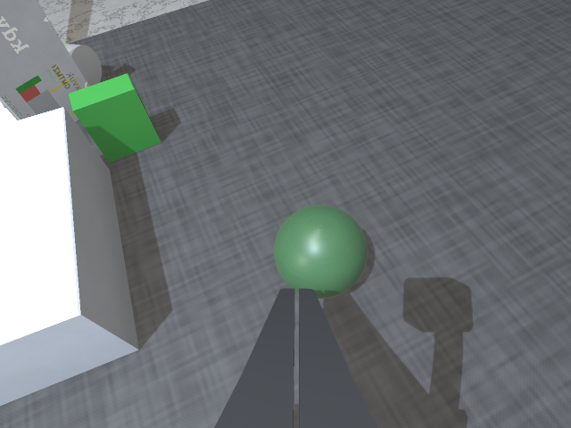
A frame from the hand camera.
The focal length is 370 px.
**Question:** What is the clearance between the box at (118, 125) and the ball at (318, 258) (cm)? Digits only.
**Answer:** 16

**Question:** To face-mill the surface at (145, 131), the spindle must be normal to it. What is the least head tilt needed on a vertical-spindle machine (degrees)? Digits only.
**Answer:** 90

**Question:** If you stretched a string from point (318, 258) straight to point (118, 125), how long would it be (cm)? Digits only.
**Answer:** 20

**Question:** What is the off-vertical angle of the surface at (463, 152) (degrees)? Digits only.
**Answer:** 90

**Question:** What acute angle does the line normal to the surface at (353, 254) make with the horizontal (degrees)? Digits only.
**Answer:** 40

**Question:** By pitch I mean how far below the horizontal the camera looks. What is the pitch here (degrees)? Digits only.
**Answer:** 56

